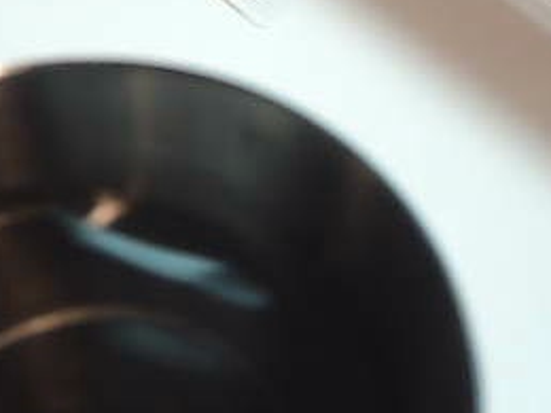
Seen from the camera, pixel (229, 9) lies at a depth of 43.7cm.
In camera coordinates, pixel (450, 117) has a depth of 44.1cm.
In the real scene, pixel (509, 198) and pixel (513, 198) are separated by 0.2cm, point to point.
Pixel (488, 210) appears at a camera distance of 42.0cm.
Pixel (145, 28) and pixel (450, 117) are 14.4cm apart.
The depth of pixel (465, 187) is 42.2cm.
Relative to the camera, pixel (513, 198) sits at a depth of 42.7cm.
